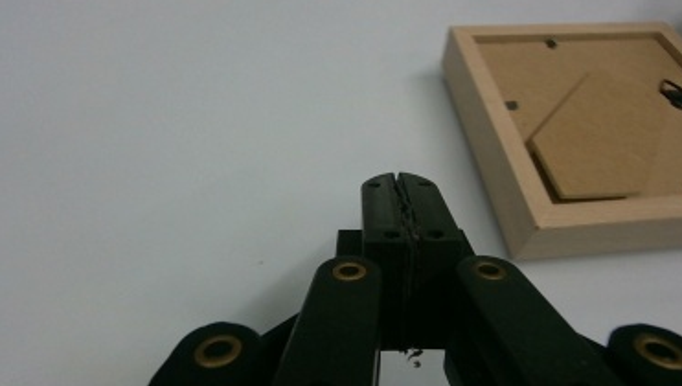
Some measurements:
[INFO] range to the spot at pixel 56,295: 14.8 centimetres
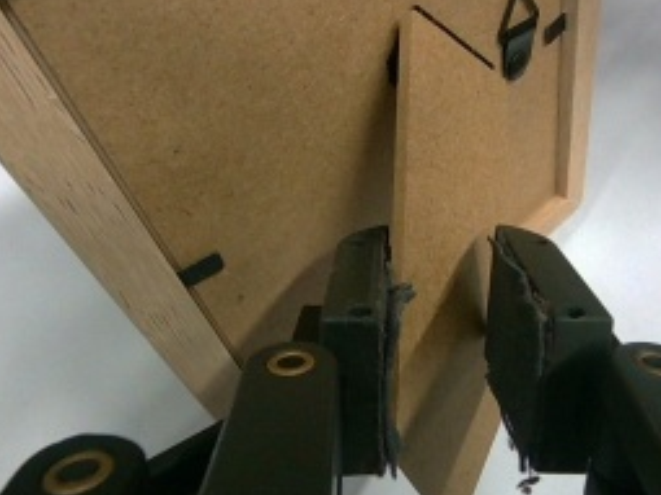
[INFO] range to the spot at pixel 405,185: 8.5 centimetres
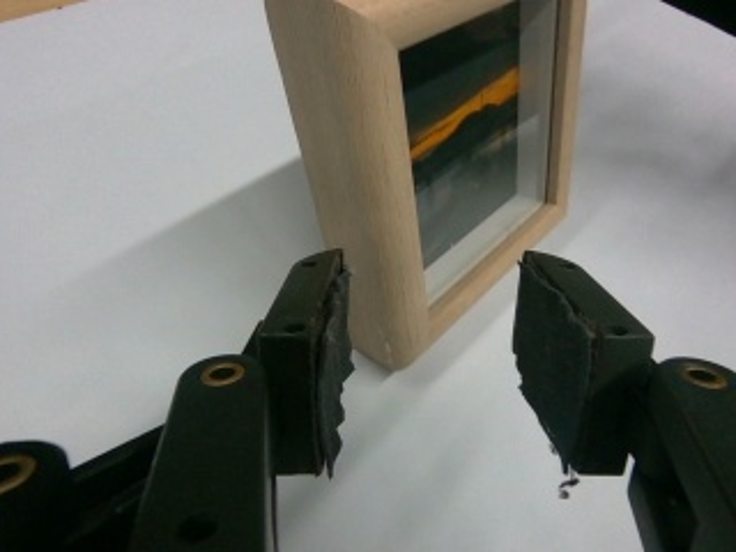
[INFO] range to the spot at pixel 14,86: 25.5 centimetres
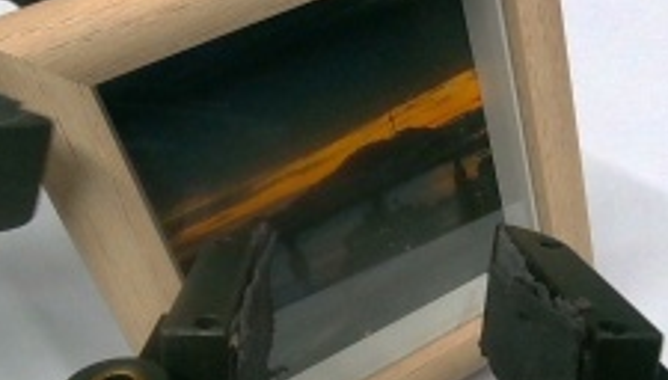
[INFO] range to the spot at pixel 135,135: 10.0 centimetres
